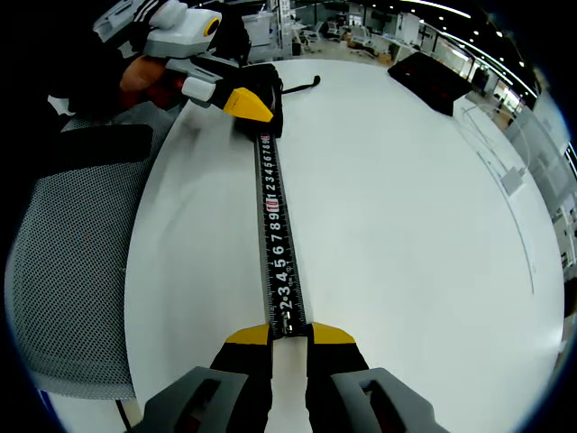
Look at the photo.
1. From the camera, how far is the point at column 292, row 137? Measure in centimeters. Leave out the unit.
20.2
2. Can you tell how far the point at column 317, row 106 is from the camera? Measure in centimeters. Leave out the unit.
23.0
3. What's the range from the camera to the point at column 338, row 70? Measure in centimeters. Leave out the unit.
30.5
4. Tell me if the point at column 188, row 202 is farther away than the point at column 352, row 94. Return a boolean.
False
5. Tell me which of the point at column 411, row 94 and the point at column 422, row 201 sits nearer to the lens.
point at column 422, row 201
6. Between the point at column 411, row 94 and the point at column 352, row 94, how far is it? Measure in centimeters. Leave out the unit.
16.8
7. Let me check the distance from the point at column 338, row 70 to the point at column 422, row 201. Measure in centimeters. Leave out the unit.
35.6
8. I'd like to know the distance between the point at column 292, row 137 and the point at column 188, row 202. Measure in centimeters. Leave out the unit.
13.4
